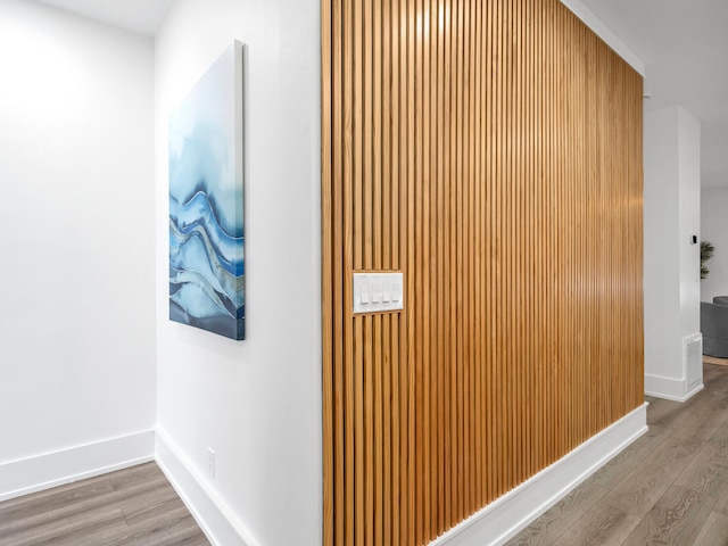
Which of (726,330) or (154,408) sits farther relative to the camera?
(726,330)

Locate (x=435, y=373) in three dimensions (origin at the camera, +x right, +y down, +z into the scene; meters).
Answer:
(0.27, 0.38, 1.61)

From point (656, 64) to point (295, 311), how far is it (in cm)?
348

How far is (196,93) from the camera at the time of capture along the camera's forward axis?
1.99 metres

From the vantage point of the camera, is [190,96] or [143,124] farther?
[143,124]

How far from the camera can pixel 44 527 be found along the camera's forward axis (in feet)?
6.61

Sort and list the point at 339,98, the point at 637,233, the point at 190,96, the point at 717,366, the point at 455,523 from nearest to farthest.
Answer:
the point at 339,98 → the point at 455,523 → the point at 190,96 → the point at 637,233 → the point at 717,366

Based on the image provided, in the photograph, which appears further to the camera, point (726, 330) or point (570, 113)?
point (726, 330)

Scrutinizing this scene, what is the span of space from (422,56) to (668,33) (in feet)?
7.39

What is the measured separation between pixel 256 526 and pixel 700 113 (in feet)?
17.0

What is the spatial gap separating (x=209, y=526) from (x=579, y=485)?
78.1 inches

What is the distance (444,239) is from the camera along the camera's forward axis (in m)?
1.64

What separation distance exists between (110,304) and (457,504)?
2255 millimetres

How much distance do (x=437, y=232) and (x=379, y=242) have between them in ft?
1.00

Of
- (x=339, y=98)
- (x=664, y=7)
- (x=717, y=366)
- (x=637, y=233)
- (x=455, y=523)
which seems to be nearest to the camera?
(x=339, y=98)

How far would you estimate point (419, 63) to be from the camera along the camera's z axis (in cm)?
154

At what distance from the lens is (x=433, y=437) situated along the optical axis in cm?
161

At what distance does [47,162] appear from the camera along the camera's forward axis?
238 centimetres

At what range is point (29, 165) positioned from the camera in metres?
2.33

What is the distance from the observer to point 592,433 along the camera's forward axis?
2572 mm

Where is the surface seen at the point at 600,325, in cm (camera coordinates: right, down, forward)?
(147, 33, 263)

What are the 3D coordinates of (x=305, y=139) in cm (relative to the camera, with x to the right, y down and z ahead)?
(-18, -41, 128)

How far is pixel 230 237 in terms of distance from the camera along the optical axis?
5.61 ft
